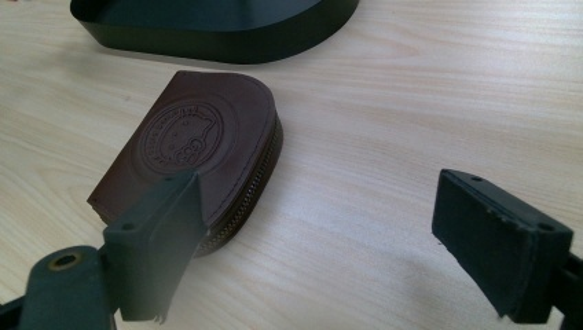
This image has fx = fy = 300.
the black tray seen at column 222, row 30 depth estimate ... 209 mm
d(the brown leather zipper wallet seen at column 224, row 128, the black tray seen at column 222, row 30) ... 88 mm
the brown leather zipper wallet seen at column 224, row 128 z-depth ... 163 mm
